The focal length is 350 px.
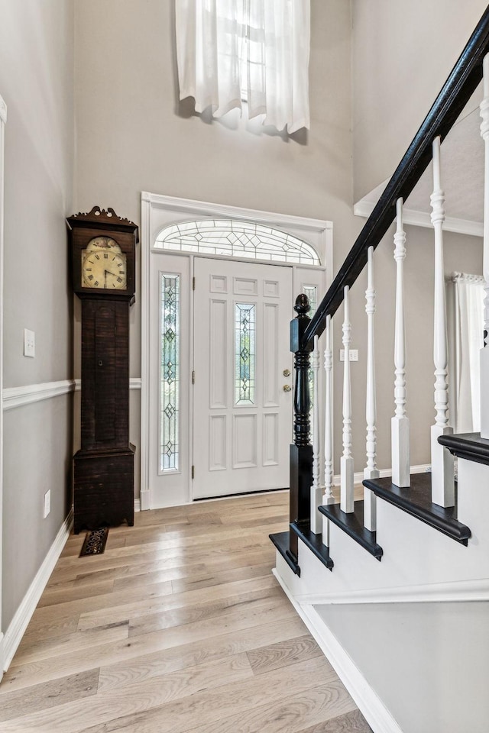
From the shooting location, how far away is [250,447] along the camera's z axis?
2961 mm

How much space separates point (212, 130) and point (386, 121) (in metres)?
1.44

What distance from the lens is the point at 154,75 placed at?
2.68m

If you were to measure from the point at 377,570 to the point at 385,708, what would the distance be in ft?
1.29

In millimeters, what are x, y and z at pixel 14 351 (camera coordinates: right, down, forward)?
(-934, -61, 1426)

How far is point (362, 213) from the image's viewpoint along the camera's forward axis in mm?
3264

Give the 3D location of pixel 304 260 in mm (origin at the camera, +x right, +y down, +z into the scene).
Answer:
(539, -952, 3150)

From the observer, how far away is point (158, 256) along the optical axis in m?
2.72

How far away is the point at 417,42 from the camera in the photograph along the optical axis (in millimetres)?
2551

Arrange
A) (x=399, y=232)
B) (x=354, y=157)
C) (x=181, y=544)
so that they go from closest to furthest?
(x=399, y=232) < (x=181, y=544) < (x=354, y=157)

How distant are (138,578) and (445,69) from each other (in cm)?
363

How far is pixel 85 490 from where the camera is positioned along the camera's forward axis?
227 cm

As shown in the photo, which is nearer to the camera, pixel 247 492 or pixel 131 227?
pixel 131 227

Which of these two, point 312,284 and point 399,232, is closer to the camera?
point 399,232

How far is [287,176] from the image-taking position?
9.98ft

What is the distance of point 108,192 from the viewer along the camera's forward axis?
8.47 ft

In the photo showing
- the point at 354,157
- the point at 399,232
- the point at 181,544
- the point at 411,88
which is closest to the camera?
the point at 399,232

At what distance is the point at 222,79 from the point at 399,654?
3591 mm

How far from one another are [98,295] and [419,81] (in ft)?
9.13

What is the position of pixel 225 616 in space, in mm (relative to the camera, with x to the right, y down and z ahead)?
(-80, 1066, 1492)

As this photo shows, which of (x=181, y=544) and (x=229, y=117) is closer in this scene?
(x=181, y=544)

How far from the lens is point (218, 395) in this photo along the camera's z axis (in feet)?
9.38

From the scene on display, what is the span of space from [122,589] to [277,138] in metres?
3.42
